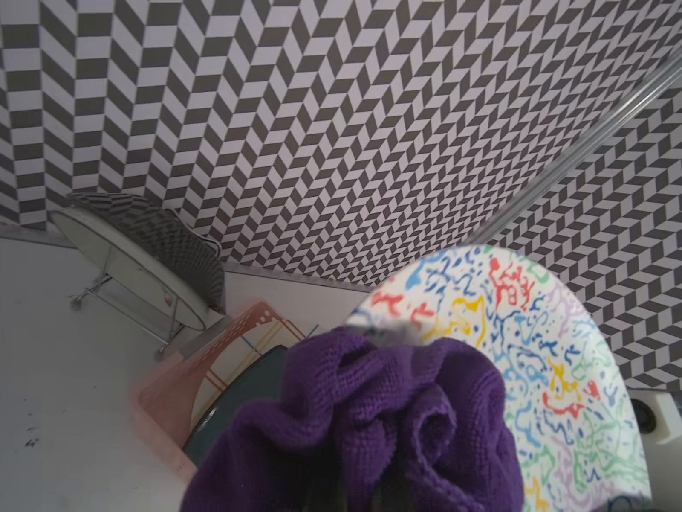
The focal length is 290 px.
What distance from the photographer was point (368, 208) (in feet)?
1.96

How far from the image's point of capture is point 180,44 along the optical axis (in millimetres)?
309

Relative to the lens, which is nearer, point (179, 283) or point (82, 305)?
point (179, 283)

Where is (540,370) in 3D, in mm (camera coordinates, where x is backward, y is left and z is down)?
(-174, -118, 64)

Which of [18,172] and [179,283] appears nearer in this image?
[179,283]

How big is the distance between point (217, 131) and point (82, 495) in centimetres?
41.7

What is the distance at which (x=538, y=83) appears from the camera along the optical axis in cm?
49.8

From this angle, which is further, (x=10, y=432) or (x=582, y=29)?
(x=582, y=29)

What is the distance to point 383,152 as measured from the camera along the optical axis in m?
0.51

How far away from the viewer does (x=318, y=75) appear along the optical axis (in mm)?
379

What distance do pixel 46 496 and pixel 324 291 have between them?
21.05 inches

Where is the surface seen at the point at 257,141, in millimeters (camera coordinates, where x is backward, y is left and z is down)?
(-418, 123, -156)

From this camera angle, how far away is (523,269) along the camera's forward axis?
162mm

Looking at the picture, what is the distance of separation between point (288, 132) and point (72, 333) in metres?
0.38

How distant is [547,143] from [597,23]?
214mm

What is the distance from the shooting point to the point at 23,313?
1.089 feet

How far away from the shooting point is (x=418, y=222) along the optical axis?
0.70 meters

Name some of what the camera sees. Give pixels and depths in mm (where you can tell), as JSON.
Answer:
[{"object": "patterned dish", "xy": [562, 367], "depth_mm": 181}, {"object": "cloth", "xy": [371, 420]}, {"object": "dark teal plate", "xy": [245, 394]}, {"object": "pink perforated basket", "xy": [166, 389], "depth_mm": 360}]
